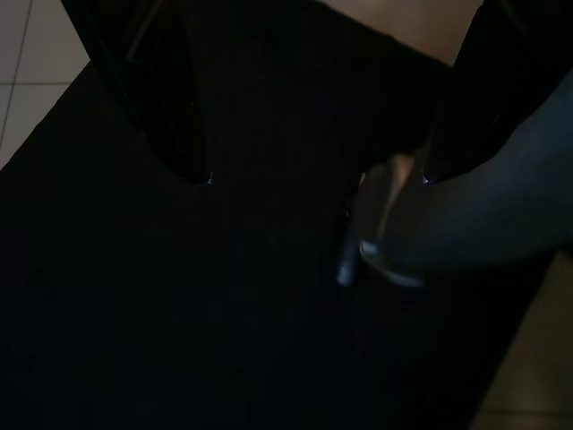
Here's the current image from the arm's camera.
Prompt: Order the spot at pixel (x=91, y=24) and the spot at pixel (x=238, y=346) by distance to the camera: which is closest?
Response: The spot at pixel (x=91, y=24)

Prompt: Order the spot at pixel (x=521, y=324) and the spot at pixel (x=107, y=63) by distance to the camera: which is closest?
Response: The spot at pixel (x=107, y=63)

Prompt: Order the spot at pixel (x=147, y=33) and the spot at pixel (x=492, y=382) by distance to the camera: which is closest?
Response: The spot at pixel (x=147, y=33)

Prompt: Depth estimate for the spot at pixel (x=154, y=21), please.
Response: 63 mm

Prompt: Between the spot at pixel (x=107, y=63) and the spot at pixel (x=154, y=21), how far is it?
Response: 12 mm

Prompt: how far is it the spot at pixel (x=238, y=346) to the spot at pixel (x=91, y=24)
Response: 515 mm

